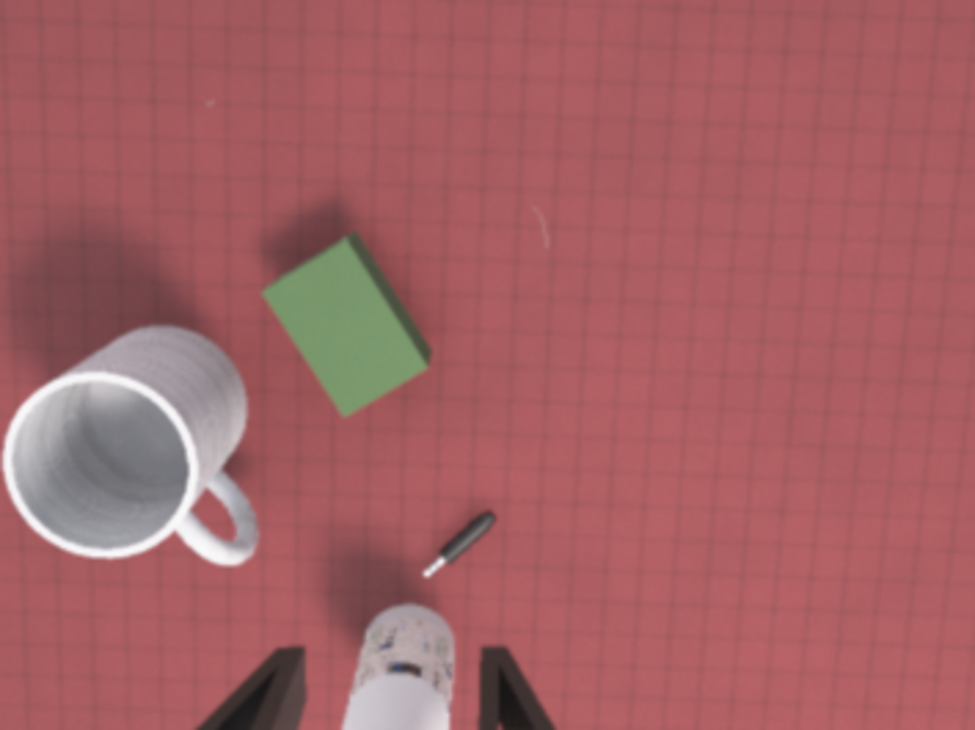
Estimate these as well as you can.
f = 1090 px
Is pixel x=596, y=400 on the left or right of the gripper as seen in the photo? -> Looks like right.
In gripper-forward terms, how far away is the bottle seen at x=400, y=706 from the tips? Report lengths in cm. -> Roughly 32.6cm ahead of the tips.
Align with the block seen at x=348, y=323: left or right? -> Left, no doubt.
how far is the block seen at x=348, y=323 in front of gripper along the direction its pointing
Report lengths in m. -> Around 0.378m forward.
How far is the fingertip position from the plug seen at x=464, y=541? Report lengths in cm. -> I estimate 42.9cm.
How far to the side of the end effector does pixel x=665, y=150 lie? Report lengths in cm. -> 9.6cm right, approximately.
